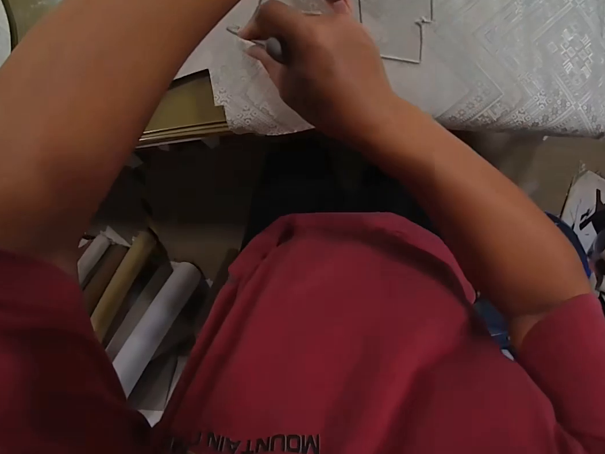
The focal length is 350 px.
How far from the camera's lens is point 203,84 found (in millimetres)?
327

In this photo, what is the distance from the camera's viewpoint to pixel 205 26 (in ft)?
0.531

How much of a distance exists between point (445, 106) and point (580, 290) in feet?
0.667

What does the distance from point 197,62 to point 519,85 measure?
1.050ft

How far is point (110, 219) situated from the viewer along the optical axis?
155.7cm

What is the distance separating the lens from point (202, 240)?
1.553 meters

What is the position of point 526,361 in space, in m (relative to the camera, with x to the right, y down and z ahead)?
(0.170, 0.102, 0.215)

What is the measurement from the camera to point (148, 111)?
0.157m

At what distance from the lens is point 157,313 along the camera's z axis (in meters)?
1.378

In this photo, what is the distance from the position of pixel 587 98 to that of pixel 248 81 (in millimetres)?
352

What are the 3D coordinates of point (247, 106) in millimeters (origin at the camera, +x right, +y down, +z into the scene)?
(-54, -118, 329)

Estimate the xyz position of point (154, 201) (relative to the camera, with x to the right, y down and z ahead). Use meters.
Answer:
(-0.643, -0.112, 1.437)

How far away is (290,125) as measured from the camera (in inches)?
13.27

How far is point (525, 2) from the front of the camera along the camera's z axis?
23.7 centimetres

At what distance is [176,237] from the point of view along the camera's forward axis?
5.037 ft
